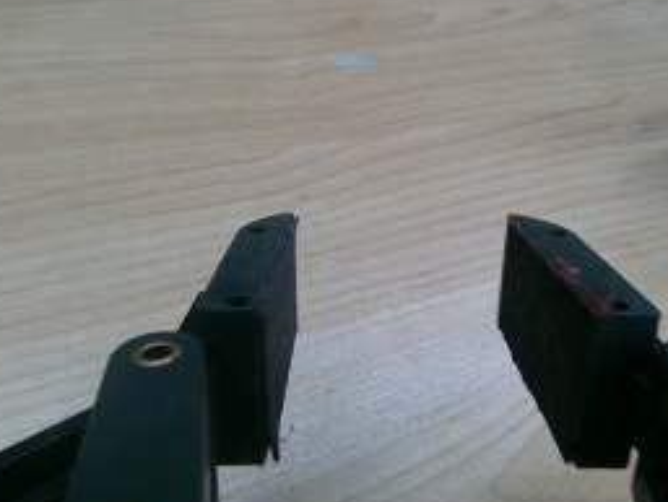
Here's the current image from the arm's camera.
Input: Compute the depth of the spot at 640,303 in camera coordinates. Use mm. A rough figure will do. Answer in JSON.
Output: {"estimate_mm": 71}
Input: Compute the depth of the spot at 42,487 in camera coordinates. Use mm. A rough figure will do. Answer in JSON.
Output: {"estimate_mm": 63}
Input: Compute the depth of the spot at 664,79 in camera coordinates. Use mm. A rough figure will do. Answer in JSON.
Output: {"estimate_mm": 268}
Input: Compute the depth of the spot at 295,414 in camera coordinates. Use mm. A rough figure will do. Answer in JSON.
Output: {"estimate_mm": 136}
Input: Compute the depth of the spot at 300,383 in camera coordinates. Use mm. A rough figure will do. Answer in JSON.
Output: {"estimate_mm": 142}
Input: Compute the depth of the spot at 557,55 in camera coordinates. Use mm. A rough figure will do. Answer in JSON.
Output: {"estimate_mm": 274}
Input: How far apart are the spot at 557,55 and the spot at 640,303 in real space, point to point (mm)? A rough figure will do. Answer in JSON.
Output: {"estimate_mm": 239}
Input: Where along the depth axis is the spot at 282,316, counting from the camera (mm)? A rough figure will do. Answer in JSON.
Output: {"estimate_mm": 85}
